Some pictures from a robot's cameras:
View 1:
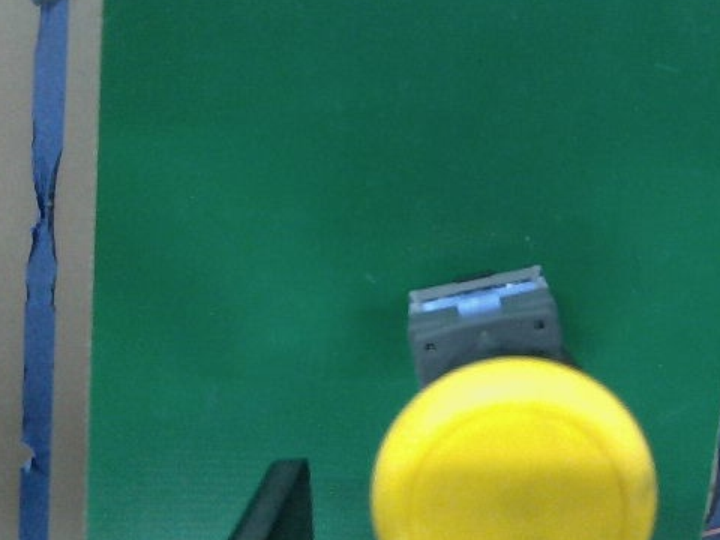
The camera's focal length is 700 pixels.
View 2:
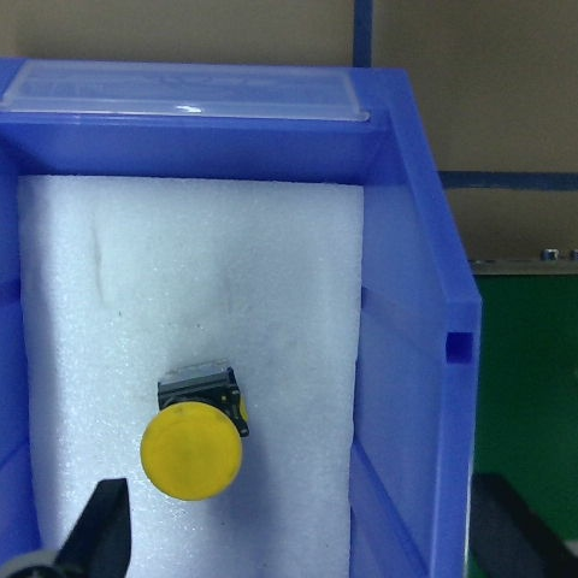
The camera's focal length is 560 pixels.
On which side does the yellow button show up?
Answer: left
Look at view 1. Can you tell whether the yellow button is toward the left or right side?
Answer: right
